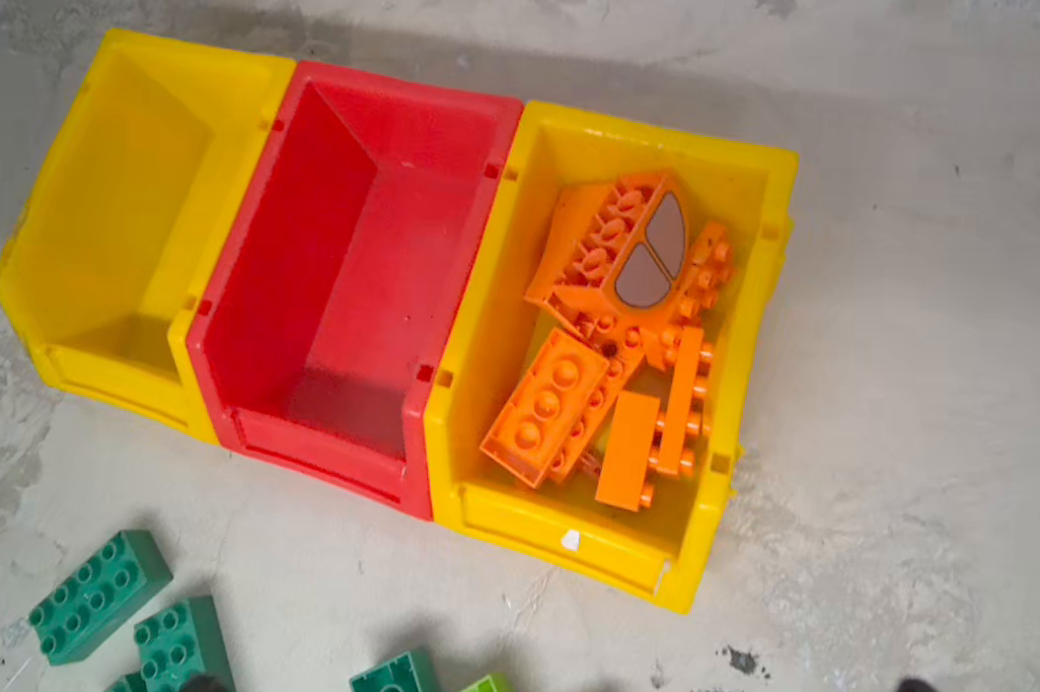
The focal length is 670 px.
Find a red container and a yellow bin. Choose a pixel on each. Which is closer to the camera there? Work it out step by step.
Red container: pixel (329, 308), depth ~ 37.7 cm
Yellow bin: pixel (638, 550), depth ~ 27.6 cm
Depths: 27.6 < 37.7
Answer: yellow bin
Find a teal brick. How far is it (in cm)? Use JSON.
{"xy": [118, 579], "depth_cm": 34.1}
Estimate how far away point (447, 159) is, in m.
0.36
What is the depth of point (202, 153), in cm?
41.8
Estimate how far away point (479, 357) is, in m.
0.28
